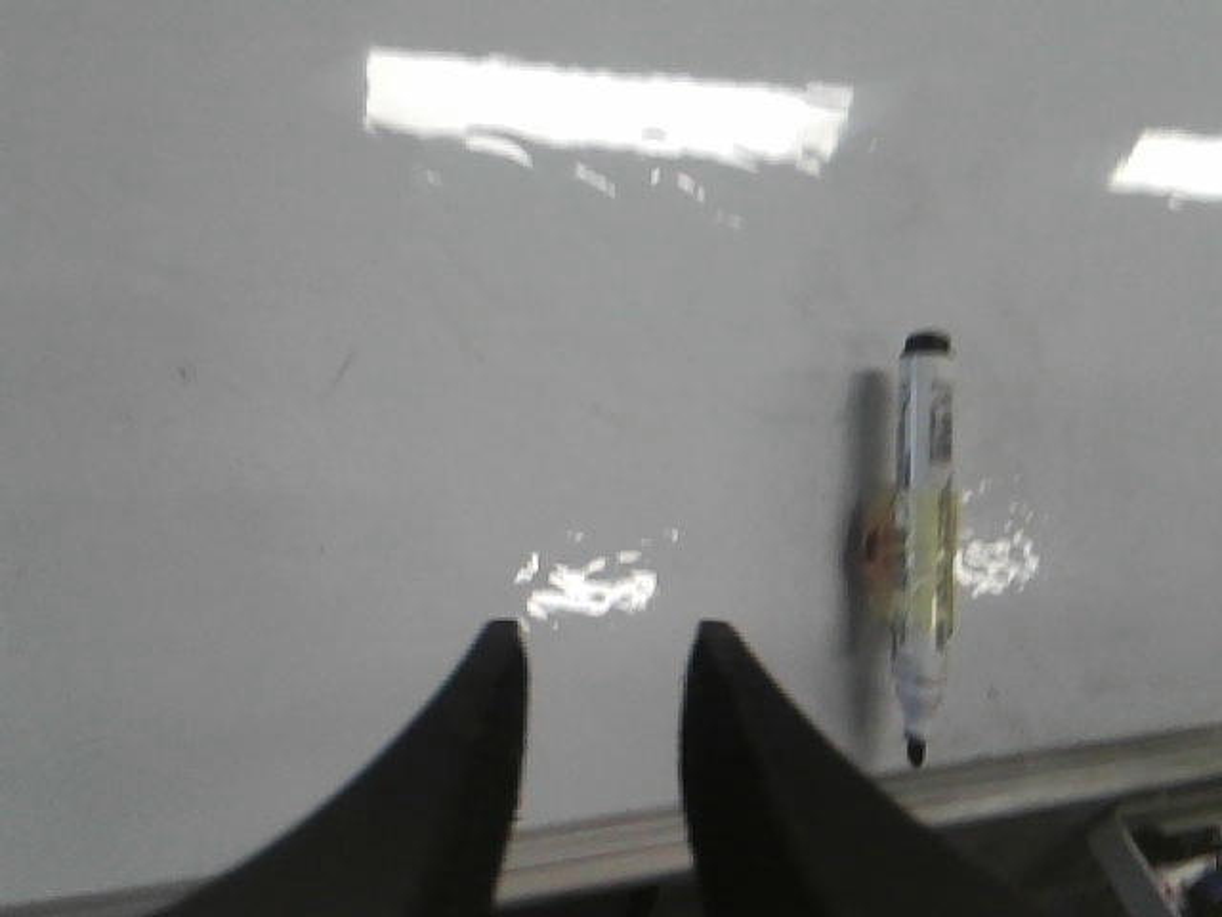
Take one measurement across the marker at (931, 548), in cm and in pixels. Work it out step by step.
True span: about 1.5 cm
Opposite edges: (902, 547), (953, 549)
Span in pixels = sqrt((953 - 902)^2 + (549 - 547)^2) = 51 px
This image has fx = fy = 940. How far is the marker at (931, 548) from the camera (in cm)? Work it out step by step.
Distance = focal length * true span / span in pixels = 940 * 1.5 / 51 = 27.6 cm
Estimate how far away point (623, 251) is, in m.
0.270
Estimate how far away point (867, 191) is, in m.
0.298
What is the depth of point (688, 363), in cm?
27.5
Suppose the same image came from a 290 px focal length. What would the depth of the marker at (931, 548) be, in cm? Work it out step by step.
Distance = focal length * true span / span in pixels = 290 * 1.5 / 51 = 8.5 cm
